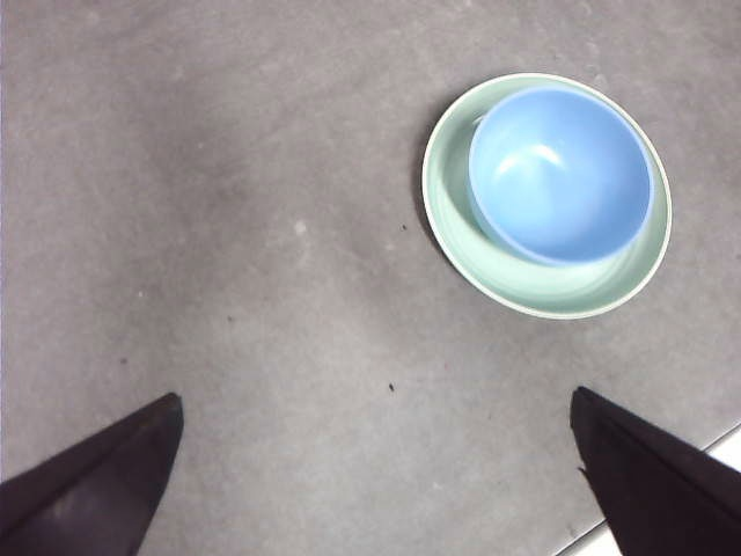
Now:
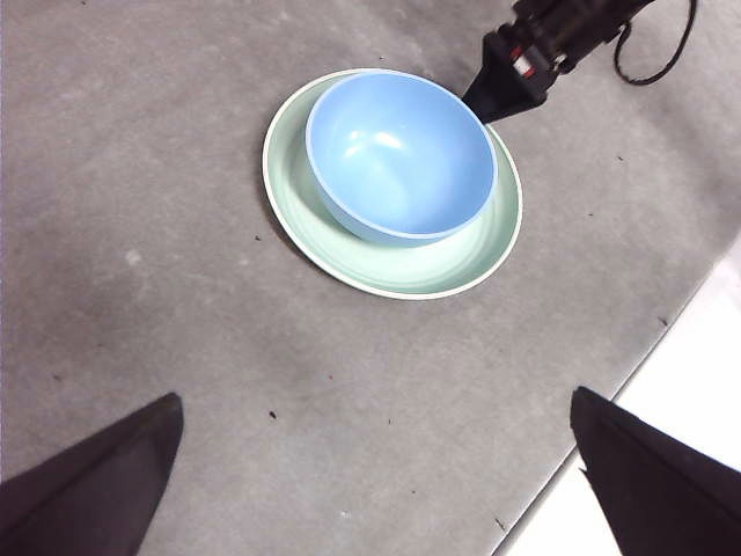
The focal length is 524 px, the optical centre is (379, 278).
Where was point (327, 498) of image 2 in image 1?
[424, 469]
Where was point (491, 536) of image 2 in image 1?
[560, 538]
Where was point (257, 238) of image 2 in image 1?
[404, 226]
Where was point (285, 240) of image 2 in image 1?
[428, 233]
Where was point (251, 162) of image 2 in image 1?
[411, 153]
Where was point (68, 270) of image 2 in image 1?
[249, 229]
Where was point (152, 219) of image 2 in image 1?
[319, 195]
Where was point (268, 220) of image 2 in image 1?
[416, 211]
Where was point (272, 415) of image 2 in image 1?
[391, 387]
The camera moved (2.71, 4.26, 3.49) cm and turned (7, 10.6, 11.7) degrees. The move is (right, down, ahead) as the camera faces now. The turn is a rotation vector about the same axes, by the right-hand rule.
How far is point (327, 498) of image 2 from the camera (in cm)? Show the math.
Same point in image 1: (424, 469)
Lens distortion: small
Corrected for the turn = (424, 469) rotated by (-7, -10.6, -11.7) degrees = (374, 540)
Disparity in x = 374 − 327 = 47 px
Pixels from centre = 374 − 379 = -5 px
Depth = (focal length × move right − pixels from centre × move ahead) ÷ disparity = (524 × 2.71 − (-5) × 3.49) ÷ 47 = (1420.04 − (-17.45)) ÷ 47 = 1437.49 ÷ 47 = 30.6 cm
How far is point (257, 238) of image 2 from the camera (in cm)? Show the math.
Same point in image 1: (404, 226)
Lens distortion: small
Corrected for the turn = (404, 226) rotated by (-7, -10.6, -11.7) degrees = (303, 296)
Disparity in y = 296 − 238 = 58 px
Pixels from centre = 296 − 278 = 18 px
Depth = (focal length × move down − pixels from centre × move ahead) ÷ disparity = (524 × 4.26 − 18 × 3.49) ÷ 58 = (2232.24 − 62.82) ÷ 58 = 2169.42 ÷ 58 = 37.4 cm
